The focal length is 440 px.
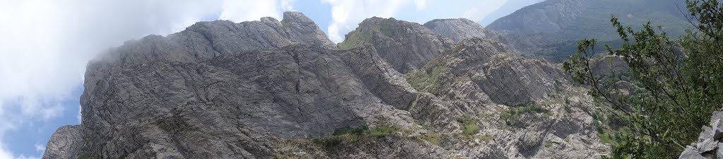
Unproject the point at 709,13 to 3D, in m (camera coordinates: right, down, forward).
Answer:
(27.53, -5.25, 34.50)

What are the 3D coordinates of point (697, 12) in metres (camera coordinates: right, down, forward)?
(26.29, -5.25, 34.12)

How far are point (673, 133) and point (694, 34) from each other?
12201mm

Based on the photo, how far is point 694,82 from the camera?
31.1 meters

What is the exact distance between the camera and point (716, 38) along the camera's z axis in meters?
32.0

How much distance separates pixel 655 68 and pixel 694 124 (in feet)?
21.4

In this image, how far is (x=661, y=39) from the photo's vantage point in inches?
1378

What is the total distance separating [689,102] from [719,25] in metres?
7.34

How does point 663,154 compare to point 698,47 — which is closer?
point 663,154

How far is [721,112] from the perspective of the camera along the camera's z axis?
72.0 ft

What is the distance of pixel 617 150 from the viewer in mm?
28531

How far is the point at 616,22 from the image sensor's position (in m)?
33.1

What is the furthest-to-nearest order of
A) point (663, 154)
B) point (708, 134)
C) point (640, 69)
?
1. point (640, 69)
2. point (663, 154)
3. point (708, 134)

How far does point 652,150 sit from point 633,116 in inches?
164

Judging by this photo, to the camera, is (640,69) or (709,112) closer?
(709,112)

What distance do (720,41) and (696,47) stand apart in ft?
10.5

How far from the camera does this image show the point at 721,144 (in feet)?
59.0

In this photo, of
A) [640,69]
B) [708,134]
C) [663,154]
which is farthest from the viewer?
[640,69]

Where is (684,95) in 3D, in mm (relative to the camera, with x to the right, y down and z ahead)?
(23930, 1151, 32281)

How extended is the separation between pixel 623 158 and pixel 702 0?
53.4 ft

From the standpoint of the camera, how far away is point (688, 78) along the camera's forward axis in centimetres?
3119

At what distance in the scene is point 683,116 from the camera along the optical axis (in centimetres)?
2895

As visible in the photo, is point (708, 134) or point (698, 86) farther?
point (698, 86)
